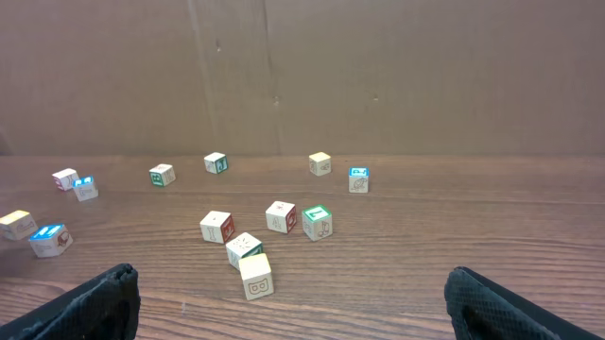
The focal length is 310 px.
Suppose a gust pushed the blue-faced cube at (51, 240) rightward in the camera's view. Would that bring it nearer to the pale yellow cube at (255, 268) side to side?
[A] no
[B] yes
[B]
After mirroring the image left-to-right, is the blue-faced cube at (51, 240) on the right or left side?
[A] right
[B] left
[A]
